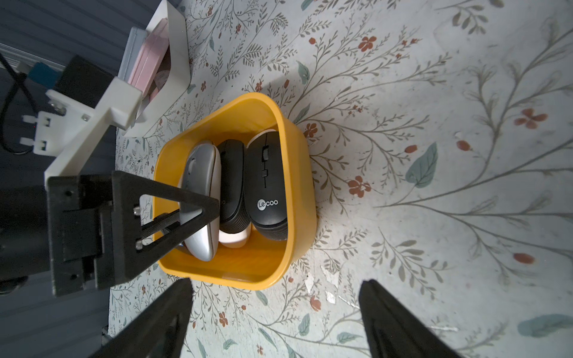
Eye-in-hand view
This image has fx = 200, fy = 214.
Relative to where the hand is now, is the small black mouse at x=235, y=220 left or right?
Left.
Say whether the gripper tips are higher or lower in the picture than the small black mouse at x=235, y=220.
Lower.
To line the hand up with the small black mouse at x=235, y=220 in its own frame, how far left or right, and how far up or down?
4.5 cm to the left / 4.3 cm down.
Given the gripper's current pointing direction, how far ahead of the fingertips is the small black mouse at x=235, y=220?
~10.3 cm.
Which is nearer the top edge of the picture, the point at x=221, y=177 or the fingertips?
The point at x=221, y=177.
